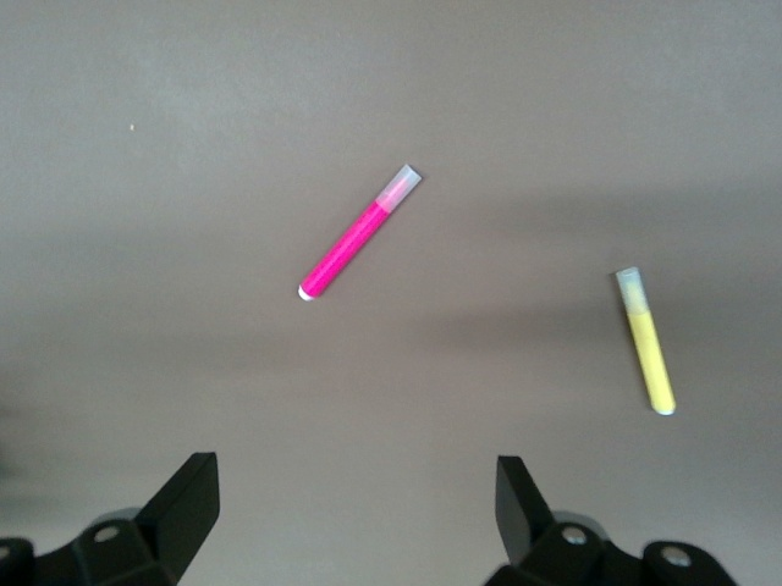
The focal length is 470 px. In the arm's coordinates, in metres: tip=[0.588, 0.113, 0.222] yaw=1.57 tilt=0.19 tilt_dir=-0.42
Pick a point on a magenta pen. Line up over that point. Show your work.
Magenta pen: pixel (397, 189)
Where the gripper would land: (399, 286)
Error right in the picture: about 0.000 m
Error up in the picture: about 0.078 m
Picture right, in the arm's axes = (cos(yaw), sin(yaw)) = (cos(1.57), sin(1.57)) = (0.001, 1.000)
Picture up, in the arm's axes = (-sin(yaw), cos(yaw)) = (-1.000, 0.001)
Move = error right * picture right + error up * picture up = 0.000 * (0.001, 1.000) + 0.078 * (-1.000, 0.001) = (-0.078, 0.000) m
Target = tip + move = (0.588, 0.113) + (-0.078, 0.000) = (0.510, 0.113) m
Length of the move = sqrt((-0.078)^2 + 0.000^2) = 0.078 m
Lined up before the move (within 0.02 m)? 0.078 >= 0.02, so no
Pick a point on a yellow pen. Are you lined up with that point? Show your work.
Yellow pen: pixel (639, 316)
Where the gripper would land: (399, 286)
Error right in the picture: about 0.190 m
Error up in the picture: about -0.022 m
Picture right, in the arm's axes = (cos(yaw), sin(yaw)) = (cos(1.57), sin(1.57)) = (0.001, 1.000)
Picture up, in the arm's axes = (-sin(yaw), cos(yaw)) = (-1.000, 0.001)
Move = error right * picture right + error up * picture up = 0.190 * (0.001, 1.000) + (-0.022) * (-1.000, 0.001) = (0.022, 0.190) m
Target = tip + move = (0.588, 0.113) + (0.022, 0.190) = (0.610, 0.303) m
Length of the move = sqrt(0.022^2 + 0.190^2) = 0.191 m
Lined up (within 0.02 m)? 0.191 >= 0.02, so no
